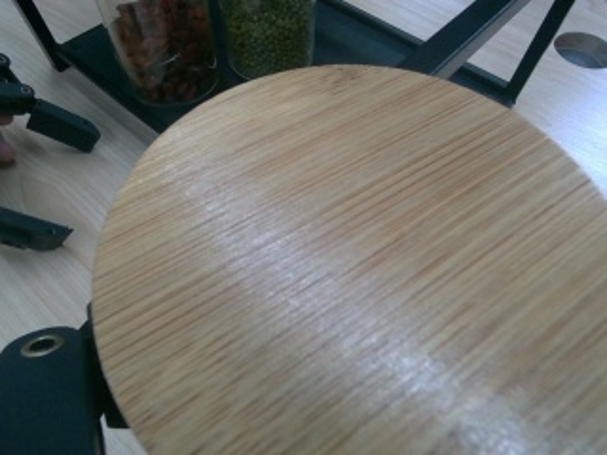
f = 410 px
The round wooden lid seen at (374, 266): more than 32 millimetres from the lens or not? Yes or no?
Yes

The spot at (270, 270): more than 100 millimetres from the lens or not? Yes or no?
No

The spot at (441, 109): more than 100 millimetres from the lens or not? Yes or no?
No

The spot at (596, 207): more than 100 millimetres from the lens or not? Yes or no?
No

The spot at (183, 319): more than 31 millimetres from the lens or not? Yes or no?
Yes

